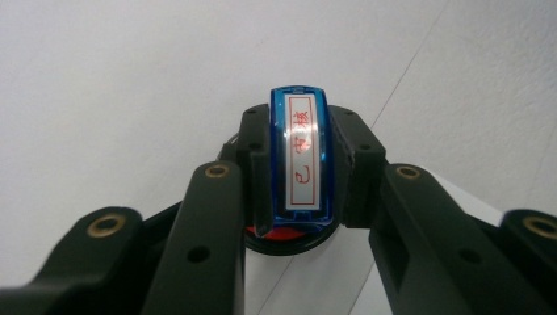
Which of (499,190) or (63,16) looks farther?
(63,16)

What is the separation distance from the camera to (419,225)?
0.061 meters

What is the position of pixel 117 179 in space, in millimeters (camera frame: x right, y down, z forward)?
(-85, 11, 150)

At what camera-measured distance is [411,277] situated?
0.206ft

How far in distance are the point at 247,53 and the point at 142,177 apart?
0.096 meters

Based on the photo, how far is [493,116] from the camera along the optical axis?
0.170 m

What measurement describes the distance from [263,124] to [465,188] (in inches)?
4.89

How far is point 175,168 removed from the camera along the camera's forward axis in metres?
0.153

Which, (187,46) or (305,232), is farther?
(187,46)

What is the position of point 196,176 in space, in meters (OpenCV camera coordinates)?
(-0.022, 0.005, 0.077)

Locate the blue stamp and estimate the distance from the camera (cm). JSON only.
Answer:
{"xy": [301, 158], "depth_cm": 10.1}

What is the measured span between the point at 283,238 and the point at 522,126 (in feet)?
0.520

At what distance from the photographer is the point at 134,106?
0.164 metres

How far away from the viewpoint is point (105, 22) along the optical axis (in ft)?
0.597

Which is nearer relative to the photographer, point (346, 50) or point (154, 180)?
point (154, 180)

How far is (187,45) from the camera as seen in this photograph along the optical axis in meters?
0.178

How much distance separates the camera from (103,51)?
0.175 metres

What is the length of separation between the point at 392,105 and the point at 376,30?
0.056m
